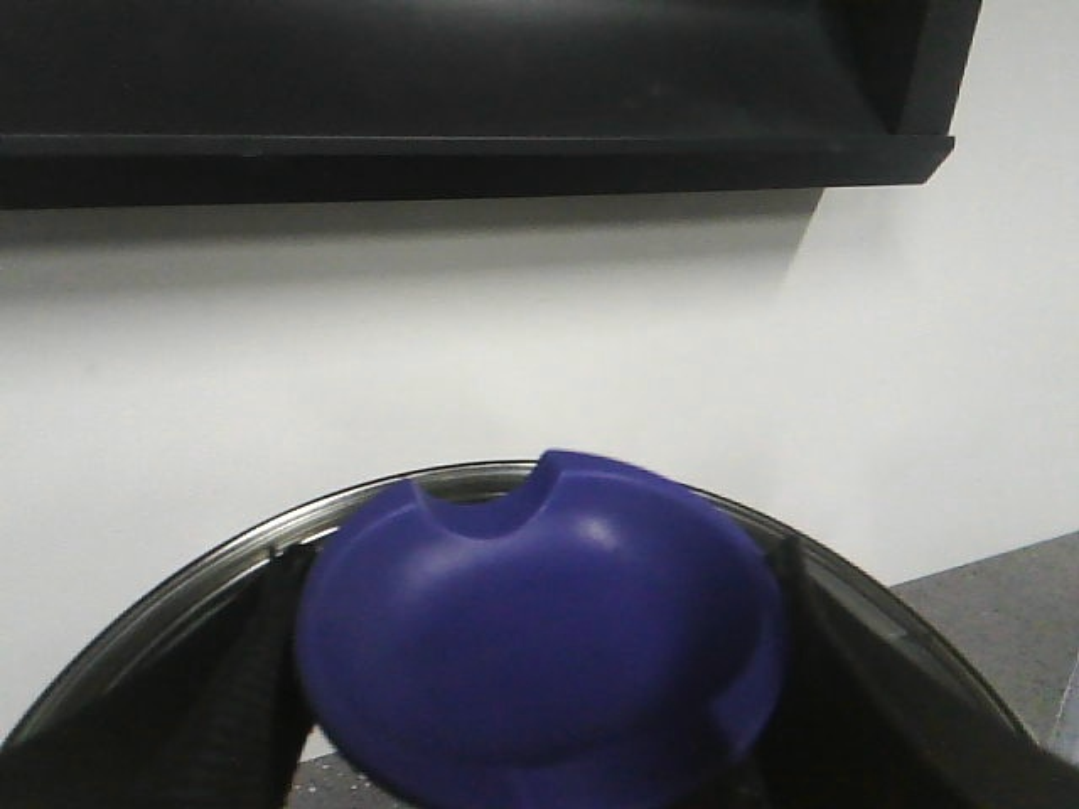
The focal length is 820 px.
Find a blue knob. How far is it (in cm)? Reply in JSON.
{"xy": [563, 644], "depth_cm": 9.0}
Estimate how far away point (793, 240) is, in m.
0.483
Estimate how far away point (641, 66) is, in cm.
35.9
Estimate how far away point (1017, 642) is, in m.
0.554
